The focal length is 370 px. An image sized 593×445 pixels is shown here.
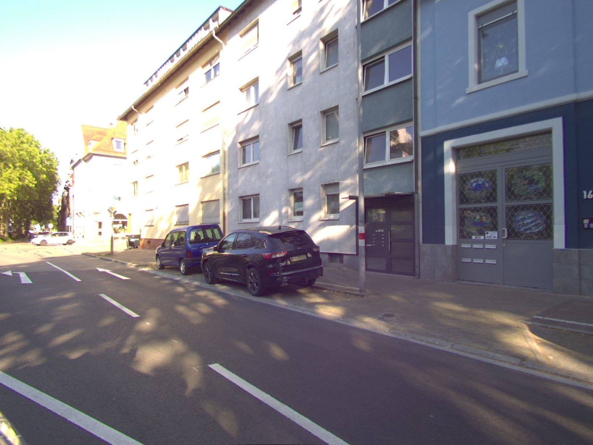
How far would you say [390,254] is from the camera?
12068 mm

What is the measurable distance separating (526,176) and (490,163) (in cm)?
86

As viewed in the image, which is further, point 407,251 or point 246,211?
point 246,211

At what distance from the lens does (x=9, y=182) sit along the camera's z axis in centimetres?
4279

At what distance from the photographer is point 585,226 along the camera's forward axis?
26.7 ft

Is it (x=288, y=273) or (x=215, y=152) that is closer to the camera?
(x=288, y=273)

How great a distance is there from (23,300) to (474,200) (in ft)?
36.1

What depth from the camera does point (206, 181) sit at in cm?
2184

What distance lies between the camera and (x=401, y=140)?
14654mm

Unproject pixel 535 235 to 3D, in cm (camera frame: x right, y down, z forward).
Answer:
(557, 29, 897)

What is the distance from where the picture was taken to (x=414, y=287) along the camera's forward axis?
9.51 m

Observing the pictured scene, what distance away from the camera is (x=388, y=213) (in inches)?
480

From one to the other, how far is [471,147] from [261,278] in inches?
258

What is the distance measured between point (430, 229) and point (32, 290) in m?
10.7

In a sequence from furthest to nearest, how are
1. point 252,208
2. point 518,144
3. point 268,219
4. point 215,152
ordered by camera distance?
point 215,152
point 252,208
point 268,219
point 518,144

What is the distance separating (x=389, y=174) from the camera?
11866 millimetres

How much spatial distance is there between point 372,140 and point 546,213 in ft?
19.1

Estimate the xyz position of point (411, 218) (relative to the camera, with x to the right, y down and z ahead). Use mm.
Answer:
(3514, -109, 11555)

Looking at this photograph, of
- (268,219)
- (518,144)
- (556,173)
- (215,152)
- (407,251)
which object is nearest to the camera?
(556,173)

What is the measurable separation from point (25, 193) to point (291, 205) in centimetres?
5337

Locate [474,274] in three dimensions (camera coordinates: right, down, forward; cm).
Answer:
(470, 133, 1005)

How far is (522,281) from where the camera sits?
917cm

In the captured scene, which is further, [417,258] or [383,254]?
[383,254]
